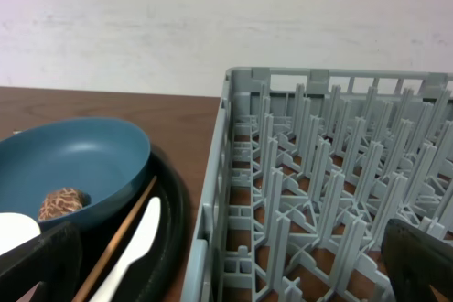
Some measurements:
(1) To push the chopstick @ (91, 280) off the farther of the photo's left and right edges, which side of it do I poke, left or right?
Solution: Left.
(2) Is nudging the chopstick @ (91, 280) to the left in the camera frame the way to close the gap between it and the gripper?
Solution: No.
